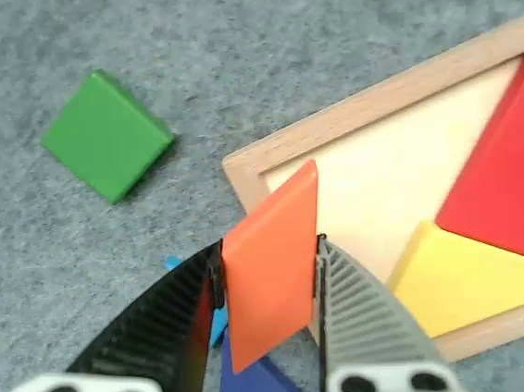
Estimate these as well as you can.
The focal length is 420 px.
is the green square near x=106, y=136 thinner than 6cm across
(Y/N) Y
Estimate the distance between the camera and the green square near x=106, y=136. 14.9cm
